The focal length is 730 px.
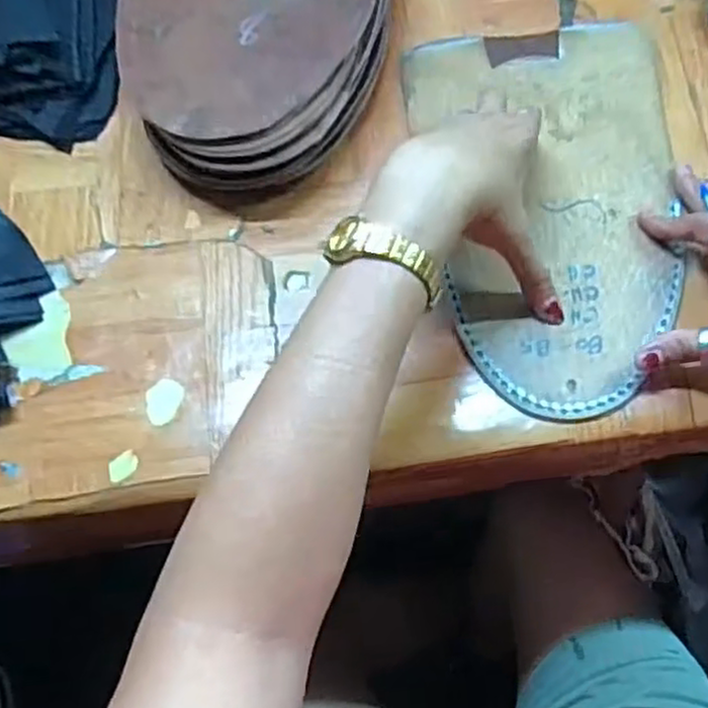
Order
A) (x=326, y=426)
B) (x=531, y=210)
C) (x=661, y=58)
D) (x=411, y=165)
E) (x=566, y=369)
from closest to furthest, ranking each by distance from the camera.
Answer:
(x=326, y=426) < (x=411, y=165) < (x=566, y=369) < (x=531, y=210) < (x=661, y=58)

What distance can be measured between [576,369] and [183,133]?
269 millimetres

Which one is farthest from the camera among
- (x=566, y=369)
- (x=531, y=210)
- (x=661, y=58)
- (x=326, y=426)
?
(x=661, y=58)

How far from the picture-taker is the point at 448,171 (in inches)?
14.14

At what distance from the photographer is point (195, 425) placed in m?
0.442

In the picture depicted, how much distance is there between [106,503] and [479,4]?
1.434ft

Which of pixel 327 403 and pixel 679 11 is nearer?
pixel 327 403

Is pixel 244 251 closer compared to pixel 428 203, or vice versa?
pixel 428 203

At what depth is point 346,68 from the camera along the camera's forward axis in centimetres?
49.8

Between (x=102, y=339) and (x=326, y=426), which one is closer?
(x=326, y=426)

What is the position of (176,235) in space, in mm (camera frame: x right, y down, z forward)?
(-108, -72, 505)

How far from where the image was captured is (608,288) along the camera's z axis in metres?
0.436

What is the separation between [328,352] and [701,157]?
1.009 ft

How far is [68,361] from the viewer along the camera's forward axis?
1.553 ft

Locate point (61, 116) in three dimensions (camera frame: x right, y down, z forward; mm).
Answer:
(-189, -153, 554)

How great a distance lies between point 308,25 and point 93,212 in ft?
0.602

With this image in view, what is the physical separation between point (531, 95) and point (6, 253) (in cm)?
35.4

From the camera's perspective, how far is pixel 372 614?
0.816 metres

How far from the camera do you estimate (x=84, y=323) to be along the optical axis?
48.2 centimetres

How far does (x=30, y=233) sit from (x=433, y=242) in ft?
0.956

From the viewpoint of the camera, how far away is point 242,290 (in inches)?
18.79

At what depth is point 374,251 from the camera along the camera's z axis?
0.344m

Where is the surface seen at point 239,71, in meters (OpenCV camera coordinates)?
(-0.065, -0.170, 0.495)
